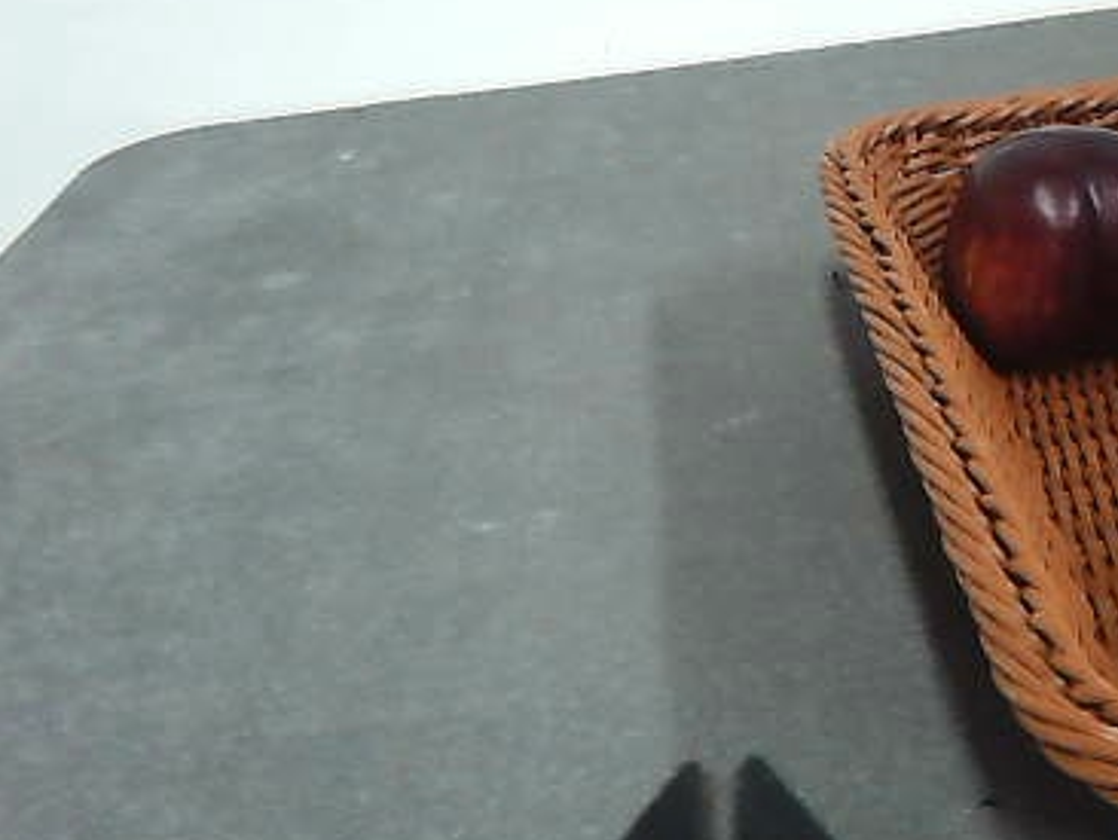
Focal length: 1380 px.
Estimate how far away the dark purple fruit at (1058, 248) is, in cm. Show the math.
Real size ≈ 6.2 cm
Edges: (1058, 126), (1058, 361)
Size in the image = 361 − 126 = 235 px
Depth = focal length × real size ÷ size in the image = 1380 × 6.2 ÷ 235 = 36.4 cm
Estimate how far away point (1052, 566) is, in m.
0.256
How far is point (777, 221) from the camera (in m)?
0.525
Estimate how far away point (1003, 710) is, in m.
0.292
